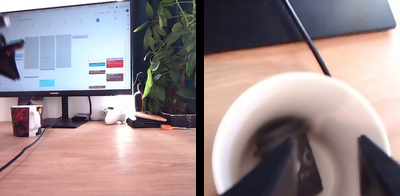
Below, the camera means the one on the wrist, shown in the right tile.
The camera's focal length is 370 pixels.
Depth ordering question: the spot at <231, 35> in front of the grey coffee capsule seen at <309, 173> relative to the camera? No
What's the camera depth reading for the spot at <389, 33>? [mm] No need to be exact. Just the number. 320
Looking at this photo, what's the depth of the spot at <241, 66>? [mm] No need to be exact. Just the number. 300
Find the distance between the spot at <269, 117> and the grey coffee capsule seen at <309, 173>. [mm] No need to be exact. Just the number. 43
Looking at this photo, what's the depth of the spot at <242, 27>? [mm] No need to be exact. Just the number. 306
How long would a straight line from the spot at <287, 152> to the spot at <231, 35> be? [mm] No need to be exact. Just the number. 204
